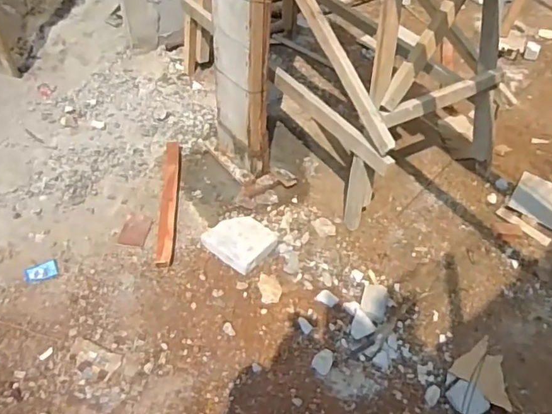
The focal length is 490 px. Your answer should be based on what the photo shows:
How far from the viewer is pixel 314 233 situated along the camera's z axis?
2.06m

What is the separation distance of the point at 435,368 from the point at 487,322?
27.8 centimetres

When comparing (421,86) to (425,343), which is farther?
(421,86)

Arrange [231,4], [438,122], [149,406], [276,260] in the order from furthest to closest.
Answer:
1. [438,122]
2. [276,260]
3. [231,4]
4. [149,406]

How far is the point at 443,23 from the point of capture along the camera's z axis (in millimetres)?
1585

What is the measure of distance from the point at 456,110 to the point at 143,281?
1.73m

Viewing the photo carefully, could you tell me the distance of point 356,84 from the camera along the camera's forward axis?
167.7 centimetres

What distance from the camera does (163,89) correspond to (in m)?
2.72

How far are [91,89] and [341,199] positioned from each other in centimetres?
151.8

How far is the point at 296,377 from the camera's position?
161.9 cm

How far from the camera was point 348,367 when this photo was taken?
64.92 inches

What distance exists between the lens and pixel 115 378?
1.60 m

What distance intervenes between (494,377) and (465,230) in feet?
2.04

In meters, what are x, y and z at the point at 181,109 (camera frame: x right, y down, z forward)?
(-0.493, -0.516, 2.609)

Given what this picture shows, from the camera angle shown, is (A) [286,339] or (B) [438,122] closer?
(A) [286,339]

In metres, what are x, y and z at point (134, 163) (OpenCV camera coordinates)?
(-0.653, -0.206, 2.318)

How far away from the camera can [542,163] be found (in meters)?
2.38

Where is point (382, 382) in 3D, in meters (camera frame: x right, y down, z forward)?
(0.355, 0.576, 1.623)

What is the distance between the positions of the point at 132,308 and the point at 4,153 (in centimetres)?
113.4

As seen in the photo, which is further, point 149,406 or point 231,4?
point 231,4

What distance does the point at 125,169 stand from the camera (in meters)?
2.29

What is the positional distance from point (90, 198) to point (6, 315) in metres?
0.58

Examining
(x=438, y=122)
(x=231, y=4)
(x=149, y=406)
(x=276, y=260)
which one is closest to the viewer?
(x=149, y=406)
